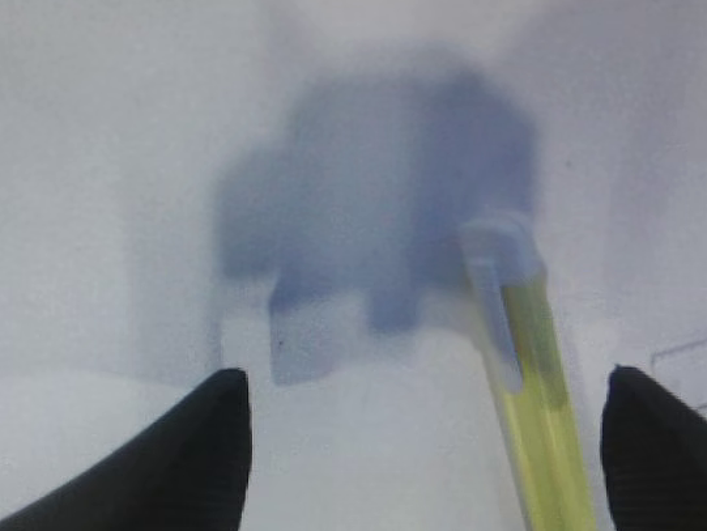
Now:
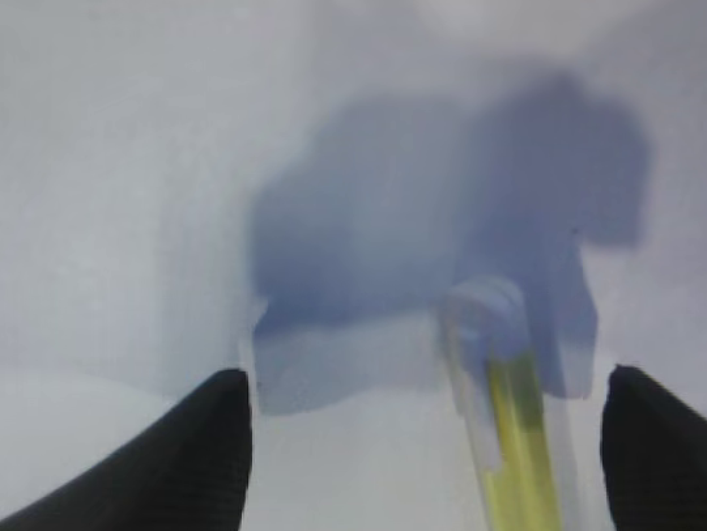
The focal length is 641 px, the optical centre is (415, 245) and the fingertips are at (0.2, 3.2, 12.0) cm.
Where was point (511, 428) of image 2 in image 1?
[529, 349]
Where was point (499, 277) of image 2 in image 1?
[504, 209]
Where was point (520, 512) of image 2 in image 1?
[540, 434]
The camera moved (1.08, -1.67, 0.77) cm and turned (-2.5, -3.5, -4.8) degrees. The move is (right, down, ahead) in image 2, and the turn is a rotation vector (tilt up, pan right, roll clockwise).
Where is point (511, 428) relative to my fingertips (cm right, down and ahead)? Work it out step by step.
Match in image 1: (529, 349)
Lens distortion: small
Corrected for the turn = (529, 349) rotated by (2.5, 3.5, 4.8) degrees = (561, 332)
Shift in y = 332 - 428 = -96 px
Pixels from centre = 332 - 245 = 87 px
Depth = (focal length · move down - pixels from centre · move ahead) / shift = (641 · (-1.67) - 87 · 0.77) / (-96) = (-1070.47 - 66.99) / (-96) = -1137.46 / (-96) = 11.8 cm
Right of the camera = (x - centre x) · depth / focal length = (511 - 415) · 11.8 / 641 = 1.8 cm
Down from the camera = (y - centre y) · depth / focal length = (428 - 245) · 11.8 / 641 = 3.4 cm
Offset = (right, down, depth) - fingertips = (1.8, 3.4, 11.8) - (0.2, 3.2, 12.0) = (1.6, 0.2, -0.2) cm
Between the fingers? yes
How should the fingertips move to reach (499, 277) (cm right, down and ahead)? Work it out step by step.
Match in image 1: (504, 209)
Lens distortion: small
Corrected for the turn = (504, 209) rotated by (2.5, 3.5, 4.8) degrees = (549, 190)
Shift in y = 190 - 277 = -87 px
Pixels from centre = 190 - 245 = -55 px
Depth = (focal length · move down - pixels from centre · move ahead) / shift = (641 · (-1.67) - (-55) · 0.77) / (-87) = (-1070.47 - (-42.35)) / (-87) = -1028.12 / (-87) = 11.8 cm
Right of the camera = (x - centre x) · depth / focal length = (499 - 415) · 11.8 / 641 = 1.5 cm
Down from the camera = (y - centre y) · depth / focal length = (277 - 245) · 11.8 / 641 = 0.6 cm
Offset = (right, down, depth) - fingertips = (1.5, 0.6, 11.8) - (0.2, 3.2, 12.0) = (1.3, -2.6, -0.2) cm
Between the fingers? no
